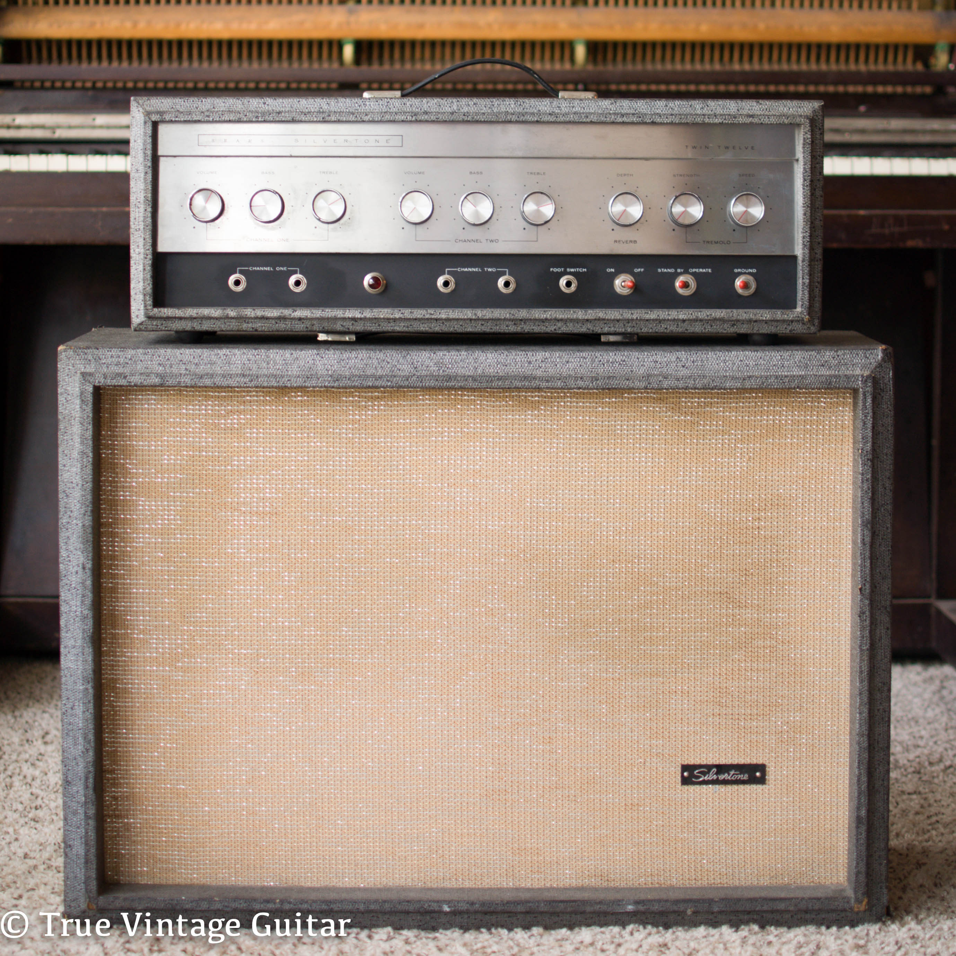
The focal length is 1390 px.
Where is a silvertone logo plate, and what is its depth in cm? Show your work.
Pixel: (722, 774)
Edges: (681, 775), (766, 772)
Size in the image = √((766 - 681)² + (775 - 772)²) = 85 px
Physical size ≈ 7.9 cm
Depth = focal length · physical size / size in the image = 1390 · 7.9 / 85 = 129.2 cm
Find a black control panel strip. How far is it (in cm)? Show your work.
Pixel: (474, 281)
Edges: (159, 281), (795, 281)
Size in the image = 795 - 159 = 636 px
Physical size ≈ 57.5 cm
Depth = focal length · physical size / size in the image = 1390 · 57.5 / 636 = 125.7 cm
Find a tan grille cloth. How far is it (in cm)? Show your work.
Pixel: (473, 635)
Edges: (106, 640), (846, 635)
Size in the image = √((846 - 106)² + (640 - 635)²) = 740 px
Physical size ≈ 67.9 cm
Depth = focal length · physical size / size in the image = 1390 · 67.9 / 740 = 127.5 cm
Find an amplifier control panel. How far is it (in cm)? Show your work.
Pixel: (482, 220)
Edges: (147, 225), (812, 220)
Size in the image = √((812 - 147)² + (225 - 220)²) = 665 px
Physical size ≈ 59.6 cm
Depth = focal length · physical size / size in the image = 1390 · 59.6 / 665 = 124.6 cm
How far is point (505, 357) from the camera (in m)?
1.239
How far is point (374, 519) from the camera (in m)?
1.263
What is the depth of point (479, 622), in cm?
127.1
